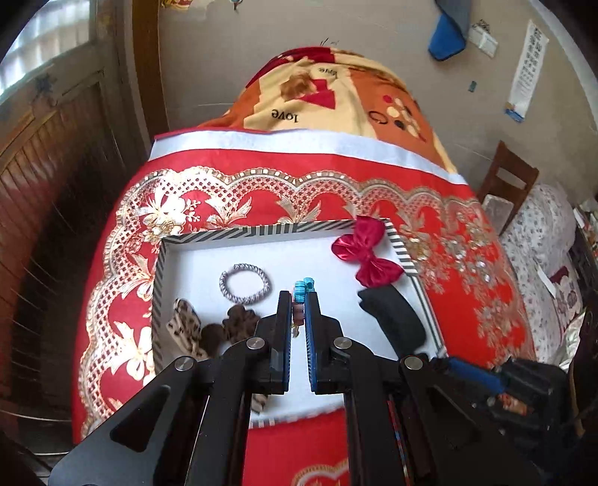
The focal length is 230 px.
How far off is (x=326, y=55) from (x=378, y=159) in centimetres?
35.4

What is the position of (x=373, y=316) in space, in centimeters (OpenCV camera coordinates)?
(9.9, 9.1, 27.4)

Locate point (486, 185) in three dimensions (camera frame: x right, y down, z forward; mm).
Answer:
(812, -252, 708)

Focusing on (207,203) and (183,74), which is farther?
(183,74)

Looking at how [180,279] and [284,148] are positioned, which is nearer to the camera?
[180,279]

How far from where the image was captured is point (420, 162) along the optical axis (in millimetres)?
418

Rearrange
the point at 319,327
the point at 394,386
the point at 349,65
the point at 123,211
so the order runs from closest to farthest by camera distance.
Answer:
1. the point at 394,386
2. the point at 319,327
3. the point at 123,211
4. the point at 349,65

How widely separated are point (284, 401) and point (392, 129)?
1.743 feet

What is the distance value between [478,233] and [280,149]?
47.0 cm

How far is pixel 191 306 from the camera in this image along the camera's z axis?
201 mm

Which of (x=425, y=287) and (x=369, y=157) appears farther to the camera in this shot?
(x=369, y=157)

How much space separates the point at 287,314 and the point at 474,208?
22.01 inches

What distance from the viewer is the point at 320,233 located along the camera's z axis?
1.068 ft

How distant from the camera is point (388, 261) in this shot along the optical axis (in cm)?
28.6

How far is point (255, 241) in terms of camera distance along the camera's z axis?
1.012 feet

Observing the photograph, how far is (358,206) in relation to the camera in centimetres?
37.1

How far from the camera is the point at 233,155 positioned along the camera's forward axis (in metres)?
0.356

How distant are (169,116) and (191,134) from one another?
0.387 meters

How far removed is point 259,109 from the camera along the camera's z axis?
38.8cm

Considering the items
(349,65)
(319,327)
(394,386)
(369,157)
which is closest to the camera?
(394,386)

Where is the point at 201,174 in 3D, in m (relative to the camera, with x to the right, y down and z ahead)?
(-0.153, -0.114, 0.340)

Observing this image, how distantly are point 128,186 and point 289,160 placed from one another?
0.296 metres

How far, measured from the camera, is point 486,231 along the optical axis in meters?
0.411
